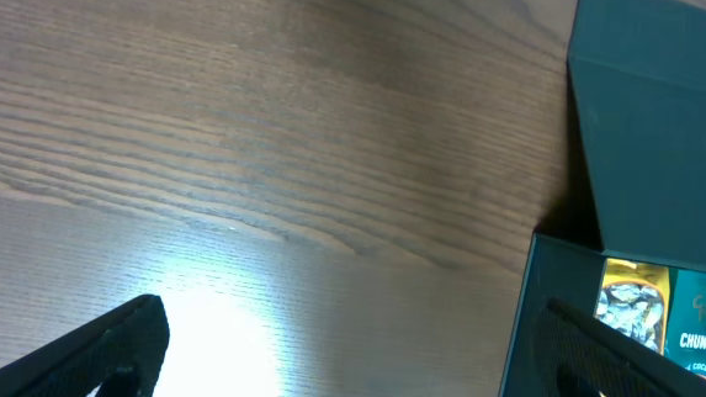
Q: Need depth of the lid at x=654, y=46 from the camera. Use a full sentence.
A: The lid at x=654, y=46 sits 38.0 centimeters from the camera.
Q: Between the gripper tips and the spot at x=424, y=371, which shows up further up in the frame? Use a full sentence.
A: The gripper tips are further up in the frame.
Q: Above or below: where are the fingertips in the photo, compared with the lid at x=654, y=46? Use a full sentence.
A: The fingertips appear below the lid at x=654, y=46 in the photo.
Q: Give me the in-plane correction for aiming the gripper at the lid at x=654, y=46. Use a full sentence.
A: To point right at the lid at x=654, y=46, I need to shift 29.5 centimeters right and 1.7 centimeters up.
